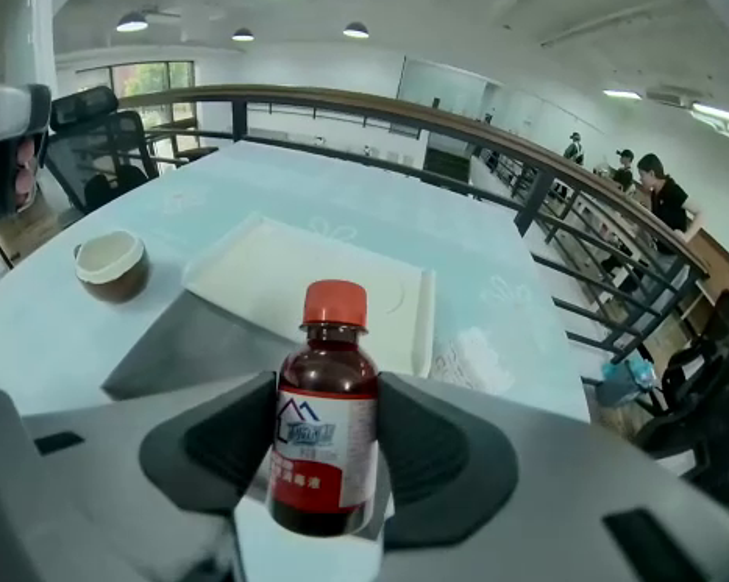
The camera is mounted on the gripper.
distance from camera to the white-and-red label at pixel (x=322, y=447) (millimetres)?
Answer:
Approximately 81 mm.
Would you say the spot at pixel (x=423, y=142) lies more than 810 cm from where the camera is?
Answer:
No.
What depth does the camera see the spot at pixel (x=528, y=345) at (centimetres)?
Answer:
Approximately 35.4 cm.
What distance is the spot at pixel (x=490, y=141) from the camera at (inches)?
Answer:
Approximately 27.4 in.
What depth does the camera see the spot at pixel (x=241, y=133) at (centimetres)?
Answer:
Approximately 83.7 cm.
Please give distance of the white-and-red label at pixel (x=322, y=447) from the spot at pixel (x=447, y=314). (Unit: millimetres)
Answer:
Approximately 314 mm.
